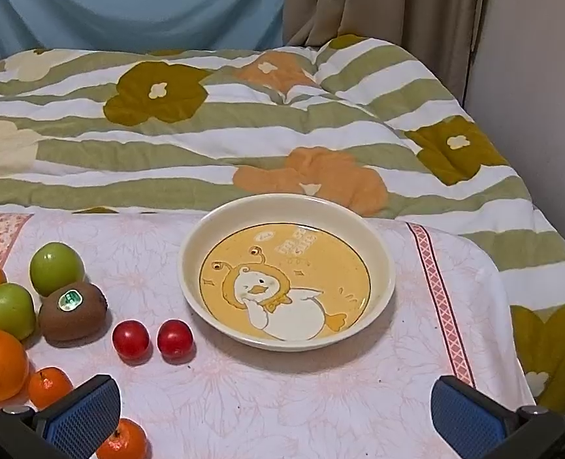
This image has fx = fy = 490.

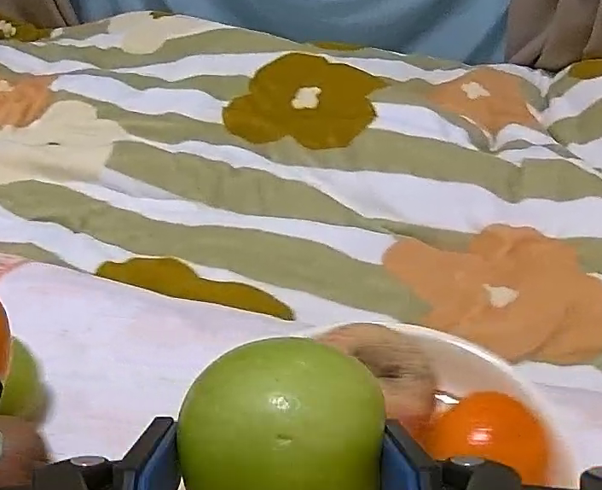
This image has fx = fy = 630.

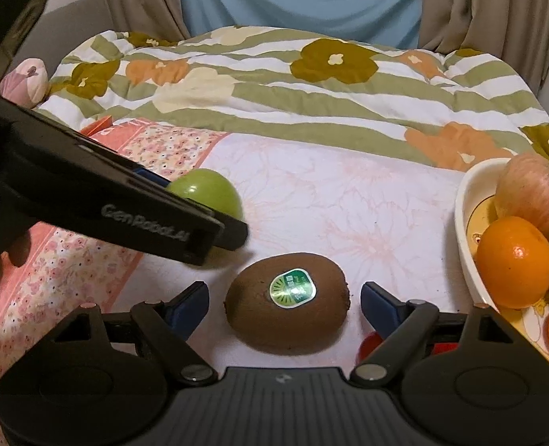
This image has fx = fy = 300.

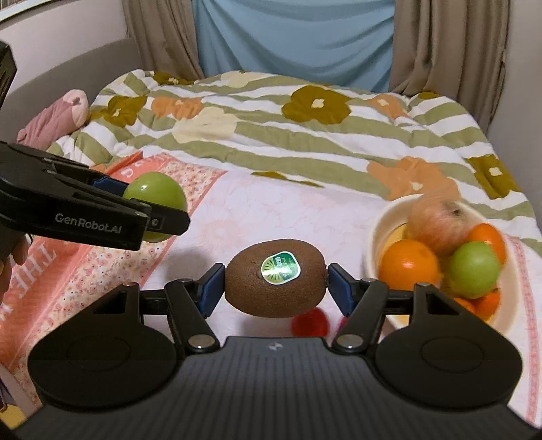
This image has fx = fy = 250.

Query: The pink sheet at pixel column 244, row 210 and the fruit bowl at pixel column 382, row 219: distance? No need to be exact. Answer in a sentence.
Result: The fruit bowl at pixel column 382, row 219 lies at a distance from the pink sheet at pixel column 244, row 210 of about 16 cm.
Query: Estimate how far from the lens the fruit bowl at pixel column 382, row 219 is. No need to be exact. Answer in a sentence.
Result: The range from the camera to the fruit bowl at pixel column 382, row 219 is 25 cm.
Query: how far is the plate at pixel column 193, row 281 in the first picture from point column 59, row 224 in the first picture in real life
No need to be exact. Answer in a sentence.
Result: In the real scene, point column 59, row 224 in the first picture and the plate at pixel column 193, row 281 in the first picture are separated by 20 cm, point to point.
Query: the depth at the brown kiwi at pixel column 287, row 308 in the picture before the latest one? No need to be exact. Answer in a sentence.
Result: The brown kiwi at pixel column 287, row 308 in the picture before the latest one is at a depth of 13 cm.
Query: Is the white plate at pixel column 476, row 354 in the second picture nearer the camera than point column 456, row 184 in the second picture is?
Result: yes
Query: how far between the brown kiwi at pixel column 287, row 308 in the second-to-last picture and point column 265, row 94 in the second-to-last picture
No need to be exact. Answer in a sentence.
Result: Between the brown kiwi at pixel column 287, row 308 in the second-to-last picture and point column 265, row 94 in the second-to-last picture, the distance is 65 cm.
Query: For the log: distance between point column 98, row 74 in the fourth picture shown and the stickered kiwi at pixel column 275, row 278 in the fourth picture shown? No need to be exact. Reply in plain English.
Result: Straight-line distance, point column 98, row 74 in the fourth picture shown to the stickered kiwi at pixel column 275, row 278 in the fourth picture shown: 143 cm.
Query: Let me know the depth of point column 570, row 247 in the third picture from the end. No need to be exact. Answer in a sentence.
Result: As far as I can tell, point column 570, row 247 in the third picture from the end is 74 cm from the camera.
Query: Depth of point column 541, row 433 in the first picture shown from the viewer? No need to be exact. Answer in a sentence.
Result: From the lens, point column 541, row 433 in the first picture shown is about 7 cm away.
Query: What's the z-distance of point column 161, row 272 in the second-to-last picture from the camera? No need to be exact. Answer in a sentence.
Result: Relative to the camera, point column 161, row 272 in the second-to-last picture sits at a depth of 19 cm.
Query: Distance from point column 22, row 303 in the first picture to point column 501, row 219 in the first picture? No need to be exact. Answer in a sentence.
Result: In the real scene, point column 501, row 219 in the first picture and point column 22, row 303 in the first picture are separated by 73 cm, point to point.
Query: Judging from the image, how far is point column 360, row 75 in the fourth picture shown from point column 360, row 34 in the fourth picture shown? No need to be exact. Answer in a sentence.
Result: The segment joining point column 360, row 75 in the fourth picture shown and point column 360, row 34 in the fourth picture shown has a length of 25 cm.
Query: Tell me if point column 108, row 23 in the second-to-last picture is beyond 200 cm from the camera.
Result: no
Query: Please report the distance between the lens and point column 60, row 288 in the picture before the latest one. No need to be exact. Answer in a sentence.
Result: The depth of point column 60, row 288 in the picture before the latest one is 18 cm.
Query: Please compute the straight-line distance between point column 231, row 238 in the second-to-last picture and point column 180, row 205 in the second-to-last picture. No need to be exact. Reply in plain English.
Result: Straight-line distance, point column 231, row 238 in the second-to-last picture to point column 180, row 205 in the second-to-last picture: 5 cm.
